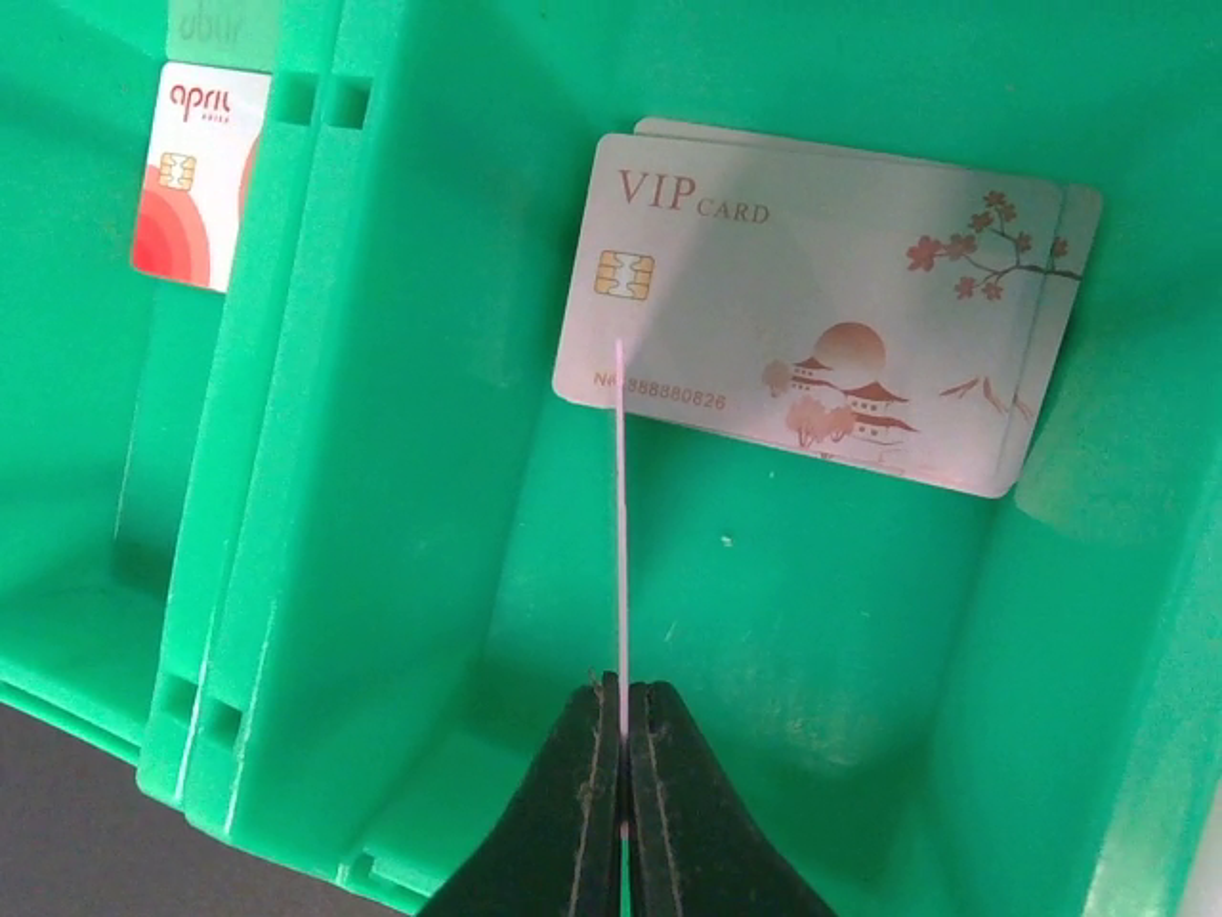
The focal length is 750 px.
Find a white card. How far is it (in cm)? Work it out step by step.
Position in the image: (753, 277)
Opposite edges: (768, 444), (834, 157)
Apparent size = sqrt((834 - 768)^2 + (444 - 157)^2) = 294 px
Actual size ≈ 5.4 cm
Distance = focal length * actual size / apparent size = 750 * 5.4 / 294 = 13.8 cm
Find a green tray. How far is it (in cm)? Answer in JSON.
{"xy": [316, 482], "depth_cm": 10.3}
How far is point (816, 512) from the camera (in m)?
0.154
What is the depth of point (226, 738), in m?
0.108
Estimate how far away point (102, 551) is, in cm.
20.9
